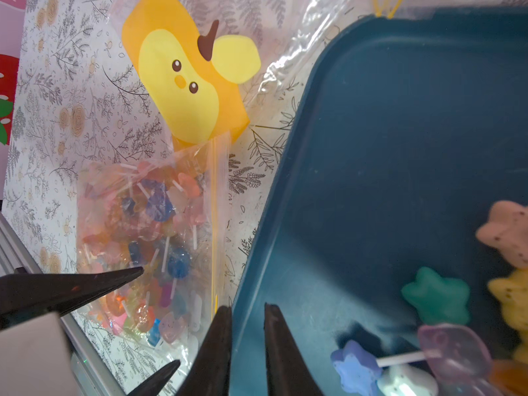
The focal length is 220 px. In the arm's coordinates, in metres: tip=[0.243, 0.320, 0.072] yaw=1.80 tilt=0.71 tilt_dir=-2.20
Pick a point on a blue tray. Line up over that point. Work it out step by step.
Blue tray: pixel (429, 131)
Going straight down, the gripper lands at: (291, 281)
Offset right in the image ≈ 0.073 m
Offset up in the image ≈ 0.080 m
Image right, in the arm's axes = (cos(yaw), sin(yaw)) = (cos(1.80), sin(1.80)) = (-0.227, 0.974)
Image up, in the arm's axes = (-sin(yaw), cos(yaw)) = (-0.974, -0.227)
Move = offset right · image right + offset up · image up = 0.073 · (-0.227, 0.974) + 0.080 · (-0.974, -0.227) = (-0.094, 0.053) m
New position = tip + move = (0.243, 0.320) + (-0.094, 0.053) = (0.149, 0.373) m
Distance to move = √((-0.094)² + 0.053²) = 0.108 m
Lined up before the move (within 0.02 m)? 0.108 ≥ 0.02, so no
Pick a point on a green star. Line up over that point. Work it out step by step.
Green star: pixel (438, 296)
Going straight down, the gripper lands at: (291, 281)
Offset right in the image ≈ 0.073 m
Offset up in the image ≈ 0.009 m (measured parallel to the ground, though from here the point appears below the landing spot)
Image right, in the arm's axes = (cos(yaw), sin(yaw)) = (cos(1.80), sin(1.80)) = (-0.227, 0.974)
Image up, in the arm's axes = (-sin(yaw), cos(yaw)) = (-0.974, -0.227)
Move = offset right · image right + offset up · image up = 0.073 · (-0.227, 0.974) + 0.009 · (-0.974, -0.227) = (-0.025, 0.069) m
New position = tip + move = (0.243, 0.320) + (-0.025, 0.069) = (0.218, 0.389) m
Distance to move = √((-0.025)² + 0.069²) = 0.073 m
Lined up before the move (within 0.02 m)? 0.073 ≥ 0.02, so no
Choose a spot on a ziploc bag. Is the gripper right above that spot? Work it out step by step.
Ziploc bag: pixel (152, 207)
Going straight down, the gripper lands at: (291, 281)
Offset right in the image ≈ -0.123 m
Offset up in the image ≈ 0.044 m
Image right, in the arm's axes = (cos(yaw), sin(yaw)) = (cos(1.80), sin(1.80)) = (-0.227, 0.974)
Image up, in the arm's axes = (-sin(yaw), cos(yaw)) = (-0.974, -0.227)
Move = offset right · image right + offset up · image up = -0.123 · (-0.227, 0.974) + 0.044 · (-0.974, -0.227) = (-0.015, -0.130) m
New position = tip + move = (0.243, 0.320) + (-0.015, -0.130) = (0.228, 0.190) m
Distance to move = √((-0.015)² + (-0.130)²) = 0.131 m
Lined up (within 0.02 m)? 0.131 ≥ 0.02, so no
